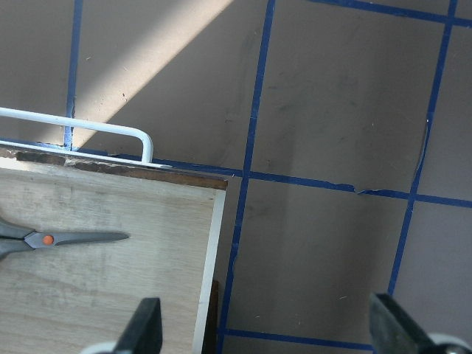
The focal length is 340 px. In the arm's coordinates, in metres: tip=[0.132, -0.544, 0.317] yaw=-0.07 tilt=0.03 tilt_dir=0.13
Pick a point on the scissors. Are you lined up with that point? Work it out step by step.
Scissors: pixel (17, 239)
Going straight down, the gripper lands at: (240, 198)
Gap right in the image ≈ -0.231 m
Gap up in the image ≈ -0.017 m
Image right, in the arm's axes = (cos(yaw), sin(yaw)) = (cos(-0.07), sin(-0.07)) = (0.998, -0.070)
Image up, in the arm's axes = (-sin(yaw), cos(yaw)) = (0.070, 0.998)
Move = gap right * image right + gap up * image up = -0.231 * (0.998, -0.070) + (-0.017) * (0.070, 0.998) = (-0.232, -0.001) m
Goal = tip + move = (0.132, -0.544) + (-0.232, -0.001) = (-0.100, -0.545) m
Distance to move = sqrt((-0.232)^2 + (-0.001)^2) = 0.232 m
Lined up (within 0.02 m)? 0.232 >= 0.02, so no
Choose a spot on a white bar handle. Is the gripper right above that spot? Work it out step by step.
White bar handle: pixel (5, 112)
Going straight down, the gripper lands at: (240, 198)
Gap right in the image ≈ -0.219 m
Gap up in the image ≈ 0.108 m
Image right, in the arm's axes = (cos(yaw), sin(yaw)) = (cos(-0.07), sin(-0.07)) = (0.998, -0.070)
Image up, in the arm's axes = (-sin(yaw), cos(yaw)) = (0.070, 0.998)
Move = gap right * image right + gap up * image up = -0.219 * (0.998, -0.070) + 0.108 * (0.070, 0.998) = (-0.211, 0.123) m
Goal = tip + move = (0.132, -0.544) + (-0.211, 0.123) = (-0.079, -0.421) m
Distance to move = sqrt((-0.211)^2 + 0.123^2) = 0.244 m
Lined up (within 0.02 m)? 0.244 >= 0.02, so no
